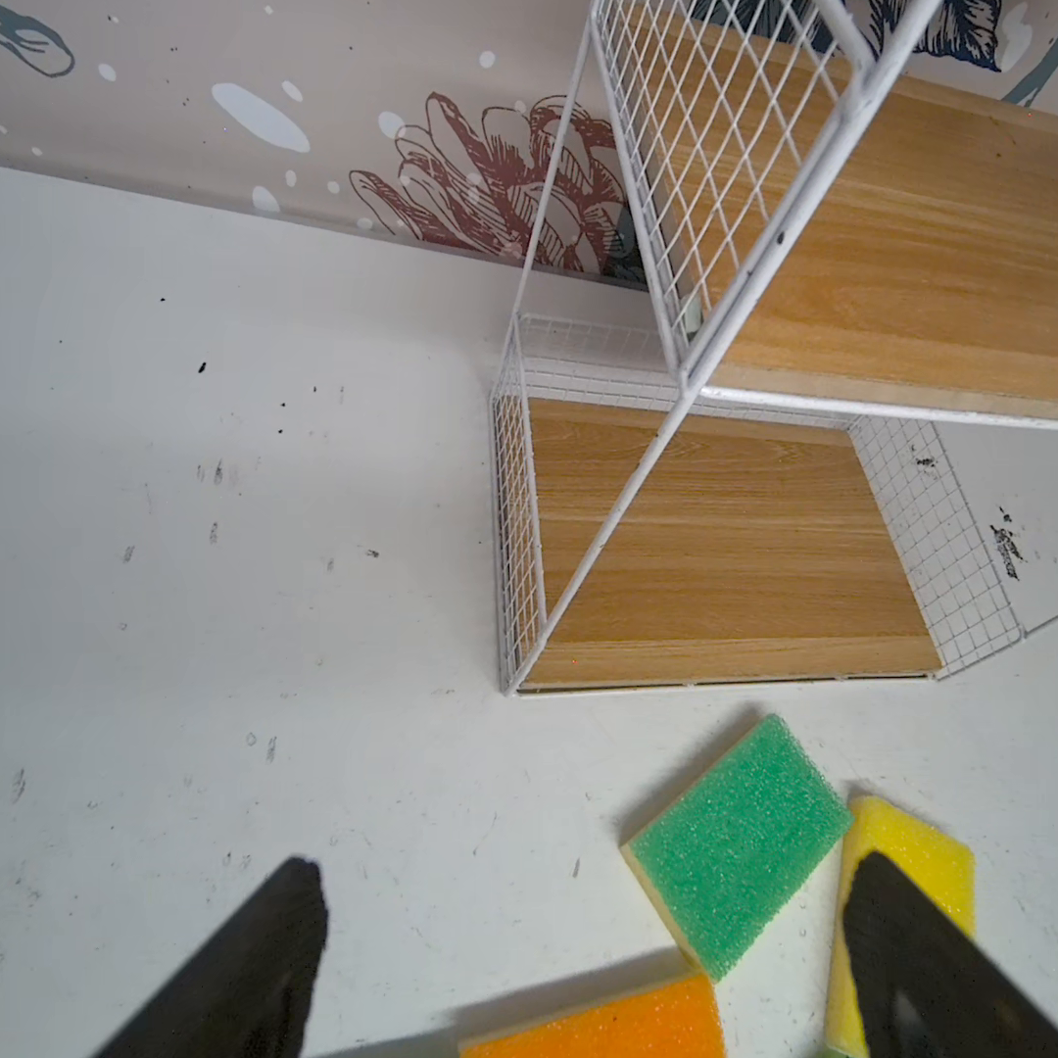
- Give me the longest visible dimension of the light green foam sponge @ [725, 856]. Tell me briefly.
- I'd say 11.7 cm.
